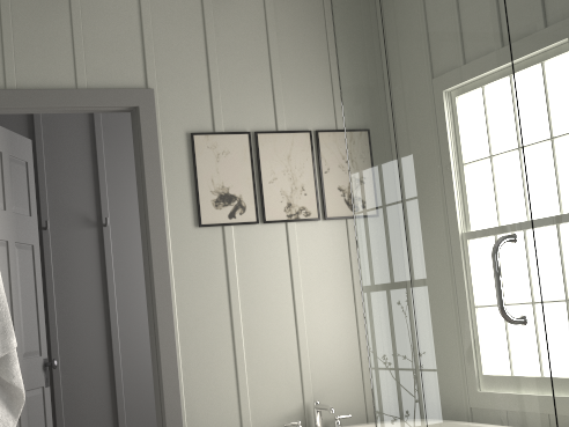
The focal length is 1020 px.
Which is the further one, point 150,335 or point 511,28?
point 150,335

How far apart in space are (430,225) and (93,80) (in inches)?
93.0

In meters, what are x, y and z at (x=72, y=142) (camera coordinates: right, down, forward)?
(-1.27, -0.42, 6.05)

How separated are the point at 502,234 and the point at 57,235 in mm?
3794

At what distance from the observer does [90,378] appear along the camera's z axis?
591cm

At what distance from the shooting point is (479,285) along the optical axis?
9.02 ft

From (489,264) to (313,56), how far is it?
279 cm

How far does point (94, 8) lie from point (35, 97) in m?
0.54

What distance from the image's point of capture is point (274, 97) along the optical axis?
5.16m

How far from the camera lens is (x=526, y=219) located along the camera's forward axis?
101 inches

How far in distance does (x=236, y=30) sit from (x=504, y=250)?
2.81 meters

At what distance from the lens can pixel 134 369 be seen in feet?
19.8

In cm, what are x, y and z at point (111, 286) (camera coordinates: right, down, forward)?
(-103, 43, 602)

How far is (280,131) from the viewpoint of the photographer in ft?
16.9

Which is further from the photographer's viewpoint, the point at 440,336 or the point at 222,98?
the point at 222,98

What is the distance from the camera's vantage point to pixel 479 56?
8.85 feet

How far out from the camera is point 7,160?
16.3 ft

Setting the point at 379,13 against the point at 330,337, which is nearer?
the point at 379,13

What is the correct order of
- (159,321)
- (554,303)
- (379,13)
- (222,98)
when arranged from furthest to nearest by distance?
(222,98), (159,321), (379,13), (554,303)

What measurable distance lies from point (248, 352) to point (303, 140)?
1104 millimetres

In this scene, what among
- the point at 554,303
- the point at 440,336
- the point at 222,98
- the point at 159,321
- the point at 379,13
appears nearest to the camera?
the point at 554,303

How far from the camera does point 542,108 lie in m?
2.48

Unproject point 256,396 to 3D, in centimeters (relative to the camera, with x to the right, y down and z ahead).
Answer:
(-14, 88, 493)
